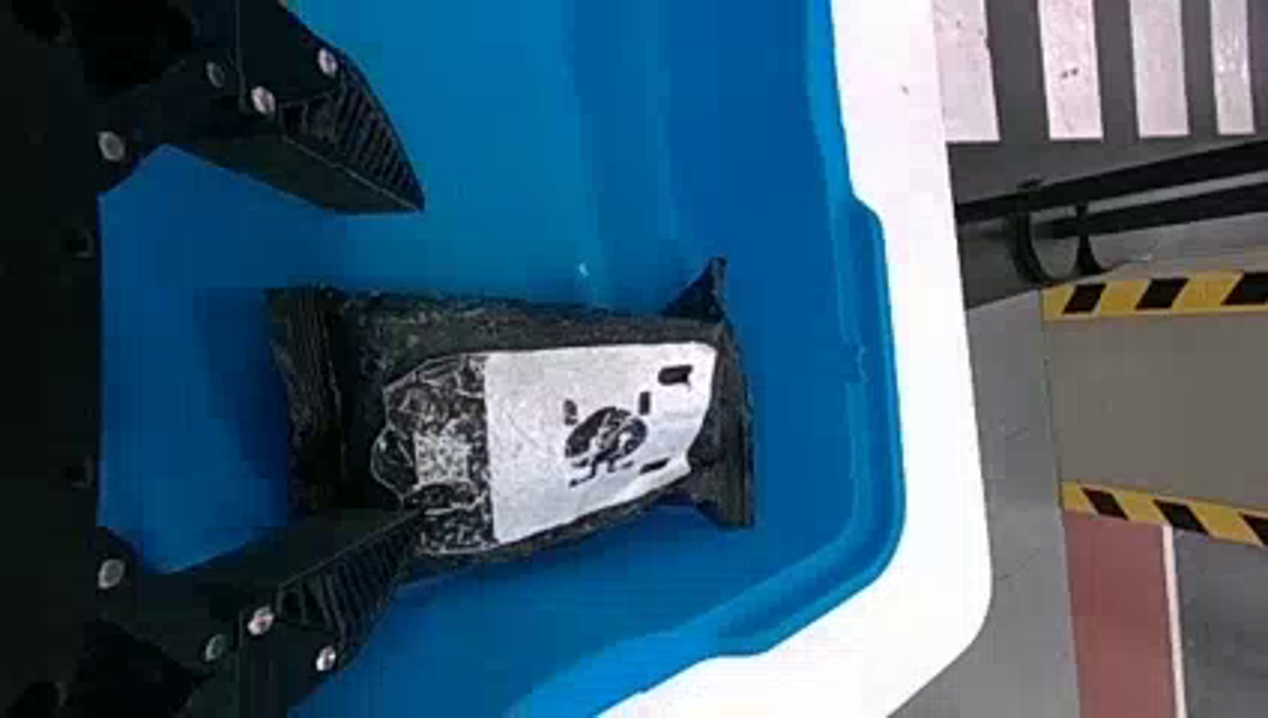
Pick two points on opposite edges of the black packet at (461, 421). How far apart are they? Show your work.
Physical span: about 13.4 cm
Endpoints: (290, 432), (749, 403)
Apparent span = sqrt((749 - 290)^2 + (432 - 403)^2) = 460 px
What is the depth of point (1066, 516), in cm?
204.1
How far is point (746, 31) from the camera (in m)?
0.22
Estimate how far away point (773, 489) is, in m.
0.24
